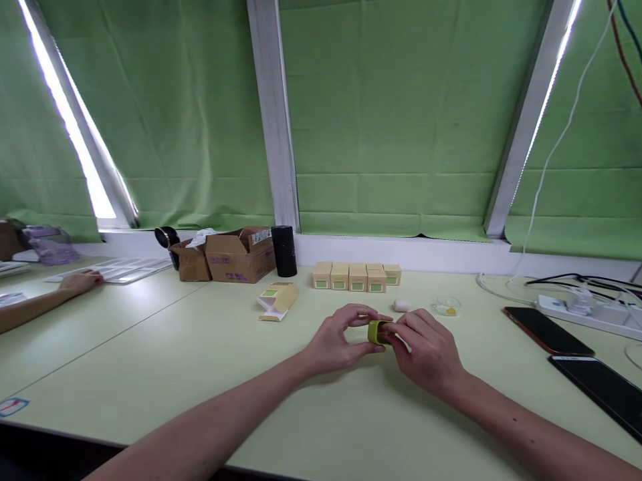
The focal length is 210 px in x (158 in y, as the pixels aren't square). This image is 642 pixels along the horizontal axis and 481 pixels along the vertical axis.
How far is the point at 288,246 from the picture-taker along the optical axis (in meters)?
0.704

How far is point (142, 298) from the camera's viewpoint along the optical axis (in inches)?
26.16

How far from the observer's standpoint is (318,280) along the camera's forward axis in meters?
0.628

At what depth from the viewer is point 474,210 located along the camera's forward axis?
0.741m

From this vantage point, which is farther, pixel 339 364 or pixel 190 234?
pixel 190 234

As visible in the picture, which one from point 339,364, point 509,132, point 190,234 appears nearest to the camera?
point 339,364

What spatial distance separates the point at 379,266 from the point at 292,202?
1.447 ft

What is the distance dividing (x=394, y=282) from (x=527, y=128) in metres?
0.700

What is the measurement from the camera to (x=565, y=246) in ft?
2.015

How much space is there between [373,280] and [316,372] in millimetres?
346

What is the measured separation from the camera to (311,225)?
0.878 metres

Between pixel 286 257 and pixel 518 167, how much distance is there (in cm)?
82.0

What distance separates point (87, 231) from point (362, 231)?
3.616 feet

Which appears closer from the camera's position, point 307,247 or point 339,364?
point 339,364

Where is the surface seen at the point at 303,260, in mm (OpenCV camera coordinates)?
(-63, 98, 810)

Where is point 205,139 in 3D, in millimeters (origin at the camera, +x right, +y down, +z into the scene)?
(-405, -476, 798)

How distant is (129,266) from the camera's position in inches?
35.35

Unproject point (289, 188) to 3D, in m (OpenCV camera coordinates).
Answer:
(-0.112, -0.250, 0.781)

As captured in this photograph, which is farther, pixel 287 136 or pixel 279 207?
pixel 279 207

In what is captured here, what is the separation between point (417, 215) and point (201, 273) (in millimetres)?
787

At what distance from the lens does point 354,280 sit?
60.0cm

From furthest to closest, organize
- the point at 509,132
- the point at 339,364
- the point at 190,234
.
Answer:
the point at 190,234
the point at 509,132
the point at 339,364

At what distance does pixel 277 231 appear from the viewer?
0.683m
